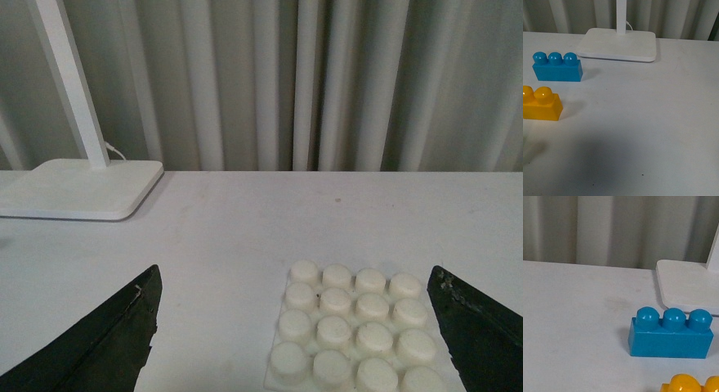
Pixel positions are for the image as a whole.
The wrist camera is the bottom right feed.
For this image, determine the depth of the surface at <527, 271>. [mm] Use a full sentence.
The distance from the camera to the surface at <527, 271> is 535mm.
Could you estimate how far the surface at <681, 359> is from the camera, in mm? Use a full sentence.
From the lens, the surface at <681, 359> is about 371mm away.
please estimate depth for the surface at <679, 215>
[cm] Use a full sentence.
Measured from the camera, the surface at <679, 215> is 60.0cm away.
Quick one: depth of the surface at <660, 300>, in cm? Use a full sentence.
The camera is separated from the surface at <660, 300> by 49.3cm.
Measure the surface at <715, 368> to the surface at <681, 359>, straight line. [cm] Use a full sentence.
The straight-line distance between the surface at <715, 368> and the surface at <681, 359> is 4.1cm.
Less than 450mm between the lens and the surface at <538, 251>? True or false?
False.
